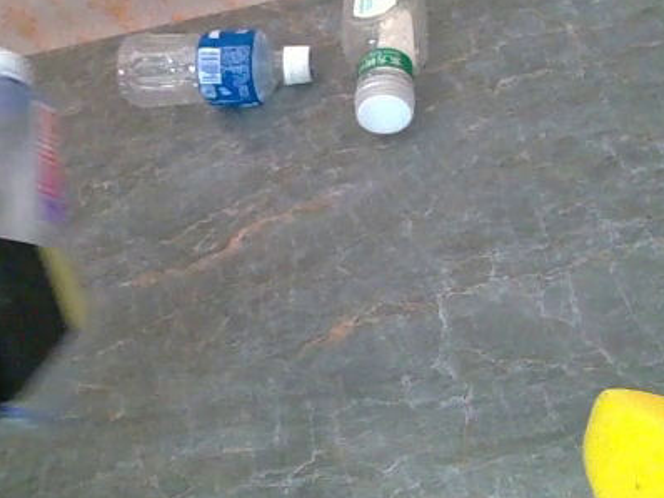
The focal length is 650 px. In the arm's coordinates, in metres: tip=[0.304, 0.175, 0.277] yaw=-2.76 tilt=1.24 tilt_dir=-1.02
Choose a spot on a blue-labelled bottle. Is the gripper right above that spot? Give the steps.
Blue-labelled bottle: pixel (221, 67)
Going straight down, the gripper lands: below the image
Error right in the image ≈ -0.129 m
Error up in the image ≈ 0.376 m
Image right, in the arm's axes = (cos(yaw), sin(yaw)) = (cos(-2.76), sin(-2.76)) = (-0.928, -0.372)
Image up, in the arm's axes = (-sin(yaw), cos(yaw)) = (0.372, -0.928)
Move = error right × image right + error up × image up = -0.129 × (-0.928, -0.372) + 0.376 × (0.372, -0.928) = (0.260, -0.301) m
New position = tip + move = (0.304, 0.175) + (0.260, -0.301) = (0.564, -0.126) m
Length of the move = √(0.260² + (-0.301)²) = 0.398 m
Lined up (within 0.02 m)? 0.398 ≥ 0.02, so no
